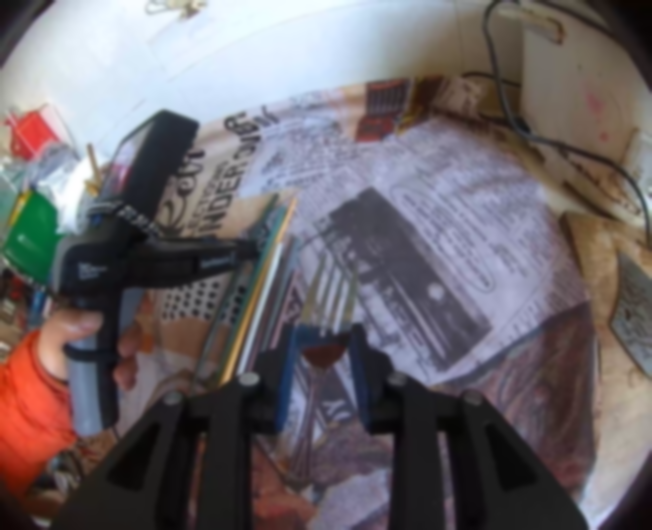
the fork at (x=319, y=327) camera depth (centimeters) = 11.9
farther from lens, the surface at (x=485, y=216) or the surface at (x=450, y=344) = surface at (x=485, y=216)
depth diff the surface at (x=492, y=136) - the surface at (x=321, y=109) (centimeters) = -8.6
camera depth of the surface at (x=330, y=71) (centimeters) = 28.0
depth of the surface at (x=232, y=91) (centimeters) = 31.3
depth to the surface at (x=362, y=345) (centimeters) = 10.1
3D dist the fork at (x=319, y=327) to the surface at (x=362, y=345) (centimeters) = 2.6
